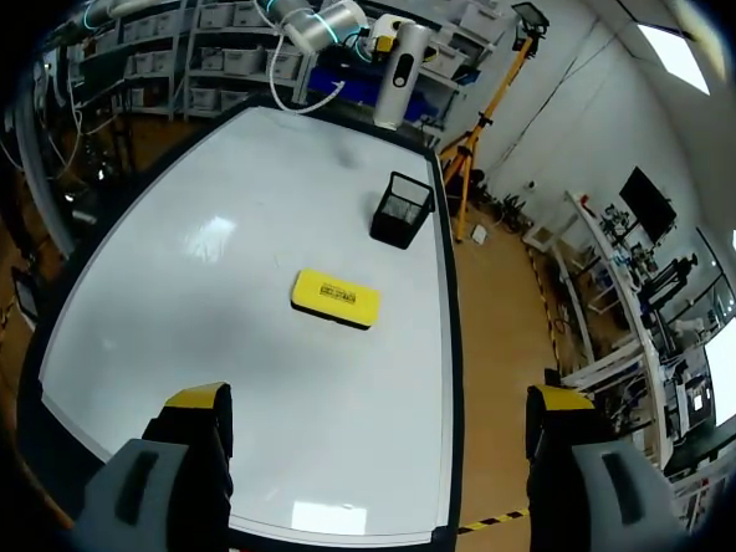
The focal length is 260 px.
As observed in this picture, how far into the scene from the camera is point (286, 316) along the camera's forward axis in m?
0.315

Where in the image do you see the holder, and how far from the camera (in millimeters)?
(399, 210), 398 millimeters

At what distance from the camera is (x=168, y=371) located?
0.724 feet

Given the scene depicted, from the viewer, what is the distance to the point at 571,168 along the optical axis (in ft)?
6.795

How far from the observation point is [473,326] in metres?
1.464

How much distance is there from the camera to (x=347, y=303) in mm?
333

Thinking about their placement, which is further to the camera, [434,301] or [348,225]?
[348,225]

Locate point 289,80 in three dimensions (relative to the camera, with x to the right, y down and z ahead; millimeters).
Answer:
(-611, -1464, 1500)

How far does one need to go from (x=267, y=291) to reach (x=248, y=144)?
1.295 ft

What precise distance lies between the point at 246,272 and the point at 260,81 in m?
2.238

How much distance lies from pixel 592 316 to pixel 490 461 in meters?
2.232

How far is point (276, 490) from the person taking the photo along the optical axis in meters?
0.190

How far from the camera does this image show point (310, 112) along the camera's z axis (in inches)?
27.59

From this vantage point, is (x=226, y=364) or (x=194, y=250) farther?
(x=194, y=250)

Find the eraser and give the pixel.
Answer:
[335,297]

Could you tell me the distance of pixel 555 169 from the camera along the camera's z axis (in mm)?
2148

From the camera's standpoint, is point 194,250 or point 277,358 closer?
point 277,358

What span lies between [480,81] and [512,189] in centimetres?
126.3

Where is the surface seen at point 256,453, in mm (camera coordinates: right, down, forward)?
(-118, 184, 209)
